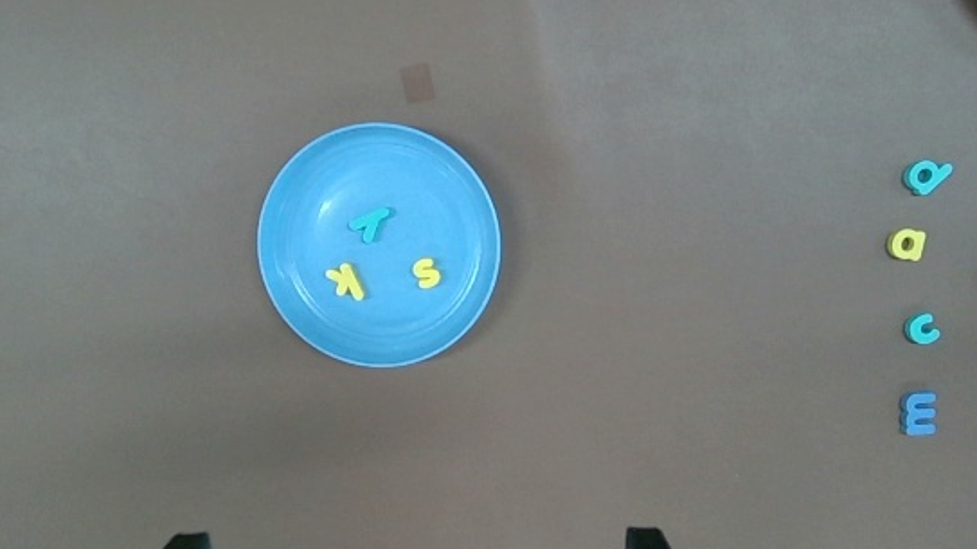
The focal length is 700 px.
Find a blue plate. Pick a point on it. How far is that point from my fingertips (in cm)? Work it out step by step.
Where the fingertips would meet: at (422, 543), depth ≈ 16.4 cm
Blue plate: at (304, 310), depth ≈ 58.5 cm
Ahead = object depth - fingertip depth = 58.5 - 16.4 = 42.1 cm
Right of the fingertips ≈ -12.5 cm
Down from the fingertips ≈ -3.6 cm
Distance = sqrt(ahead^2 + right^2 + down^2) = sqrt(42.1^2 + (-12.5)^2 + (-3.6)^2) = 44.1 cm
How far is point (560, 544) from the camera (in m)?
0.618
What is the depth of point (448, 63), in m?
0.566
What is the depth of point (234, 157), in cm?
58.5
